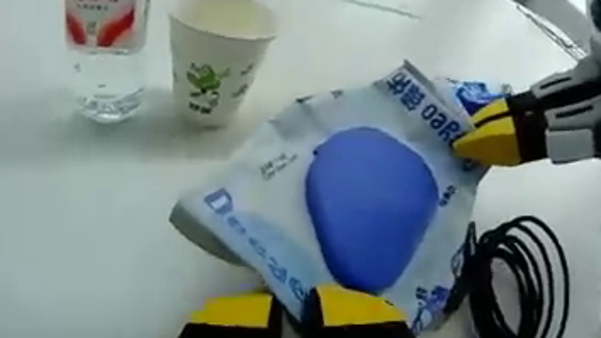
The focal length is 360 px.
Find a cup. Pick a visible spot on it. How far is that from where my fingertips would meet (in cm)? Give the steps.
Where the fingertips would meet: pixel (290, 270), depth ≈ 12.4 cm
Cup: pixel (228, 65), depth ≈ 21.5 cm
Ahead = object depth − fingertip depth = 21.5 − 12.4 = 9.1 cm
Right of the fingertips ≈ -4.0 cm
Down from the fingertips ≈ -9.2 cm
Distance = √(ahead² + right² + down²) = √(9.1² + (-4.0)² + (-9.2)²) = 13.5 cm
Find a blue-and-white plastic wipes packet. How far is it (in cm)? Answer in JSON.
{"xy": [247, 214], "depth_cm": 12.4}
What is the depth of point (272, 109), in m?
0.291
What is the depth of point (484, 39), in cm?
67.0
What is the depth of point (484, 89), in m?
0.453
